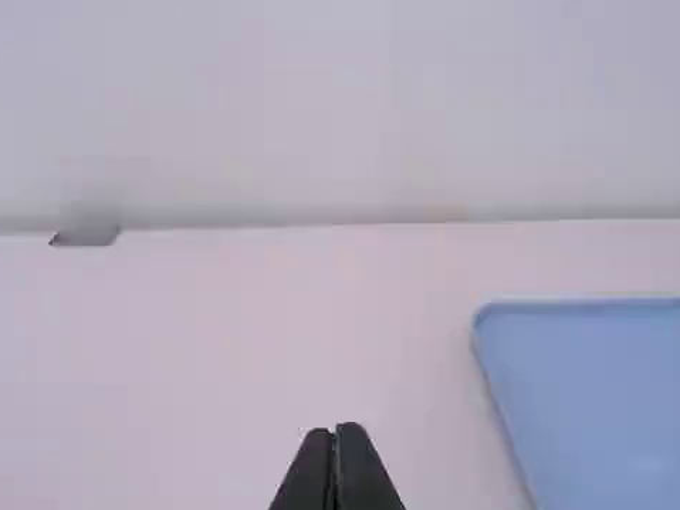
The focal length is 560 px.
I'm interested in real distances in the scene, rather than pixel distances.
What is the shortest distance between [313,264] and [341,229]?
0.234ft

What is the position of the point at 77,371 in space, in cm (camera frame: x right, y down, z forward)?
(-18.6, 8.2, 39.0)

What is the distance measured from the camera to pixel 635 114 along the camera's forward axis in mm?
560

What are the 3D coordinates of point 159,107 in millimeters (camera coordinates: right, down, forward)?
(-177, -145, 542)

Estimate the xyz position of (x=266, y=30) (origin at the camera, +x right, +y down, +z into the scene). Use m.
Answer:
(-0.068, -0.206, 0.509)

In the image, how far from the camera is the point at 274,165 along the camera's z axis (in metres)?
0.58

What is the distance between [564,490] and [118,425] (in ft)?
0.88

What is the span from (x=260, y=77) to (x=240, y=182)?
11.2 centimetres

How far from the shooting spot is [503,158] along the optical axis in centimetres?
58.0

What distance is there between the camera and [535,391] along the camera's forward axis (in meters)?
0.37

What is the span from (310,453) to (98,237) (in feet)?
1.74

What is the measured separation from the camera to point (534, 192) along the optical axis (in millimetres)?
602

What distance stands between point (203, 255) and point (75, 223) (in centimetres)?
18.1

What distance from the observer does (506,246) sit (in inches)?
21.09

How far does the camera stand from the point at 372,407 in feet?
1.19

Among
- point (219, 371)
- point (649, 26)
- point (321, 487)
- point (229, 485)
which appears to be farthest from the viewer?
point (649, 26)

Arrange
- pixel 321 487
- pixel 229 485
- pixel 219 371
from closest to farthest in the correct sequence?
pixel 321 487
pixel 229 485
pixel 219 371

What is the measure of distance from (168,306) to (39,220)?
24.9 cm

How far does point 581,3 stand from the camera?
505mm

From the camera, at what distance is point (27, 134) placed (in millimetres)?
552

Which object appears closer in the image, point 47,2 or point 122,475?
point 122,475

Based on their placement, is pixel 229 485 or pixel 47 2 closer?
pixel 229 485

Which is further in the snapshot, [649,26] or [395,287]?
[649,26]
